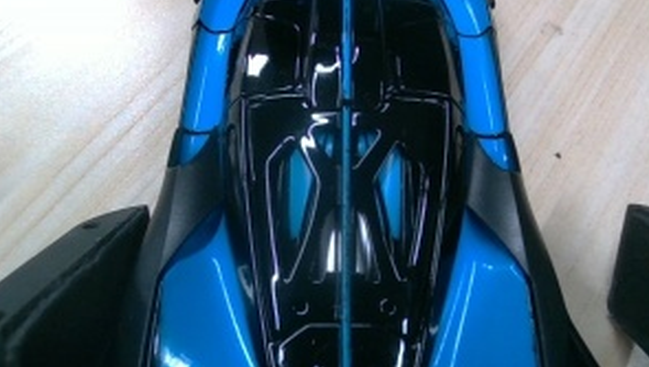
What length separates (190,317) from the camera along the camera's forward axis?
64 millimetres

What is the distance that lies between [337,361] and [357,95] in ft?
0.127

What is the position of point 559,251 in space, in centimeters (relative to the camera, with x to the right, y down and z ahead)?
(5.2, 1.5, 10.3)

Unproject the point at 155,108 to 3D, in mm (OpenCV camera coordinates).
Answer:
(-43, -19, 122)

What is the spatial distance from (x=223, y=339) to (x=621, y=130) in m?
0.109

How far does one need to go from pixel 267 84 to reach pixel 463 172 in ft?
0.111

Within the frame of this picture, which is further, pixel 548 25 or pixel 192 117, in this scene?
pixel 548 25

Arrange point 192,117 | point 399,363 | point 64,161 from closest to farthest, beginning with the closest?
point 399,363 < point 192,117 < point 64,161

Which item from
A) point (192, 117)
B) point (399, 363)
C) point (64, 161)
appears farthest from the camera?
point (64, 161)

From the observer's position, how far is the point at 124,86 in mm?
125

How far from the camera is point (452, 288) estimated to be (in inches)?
2.57

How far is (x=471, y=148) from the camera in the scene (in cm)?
7.7

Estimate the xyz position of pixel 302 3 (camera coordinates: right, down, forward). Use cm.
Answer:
(-0.4, -3.1, 8.3)

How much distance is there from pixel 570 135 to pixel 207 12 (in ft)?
0.294

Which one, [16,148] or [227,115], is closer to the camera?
[227,115]

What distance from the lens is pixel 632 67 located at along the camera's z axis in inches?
5.01

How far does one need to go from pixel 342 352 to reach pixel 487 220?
0.095 ft

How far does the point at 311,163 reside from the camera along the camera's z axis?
0.070m

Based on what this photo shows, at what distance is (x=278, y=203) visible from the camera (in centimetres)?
6.9

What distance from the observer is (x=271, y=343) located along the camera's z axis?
0.062m

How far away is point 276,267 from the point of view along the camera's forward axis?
6.5cm

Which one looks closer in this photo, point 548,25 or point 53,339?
point 53,339

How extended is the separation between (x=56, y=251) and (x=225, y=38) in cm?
4.6
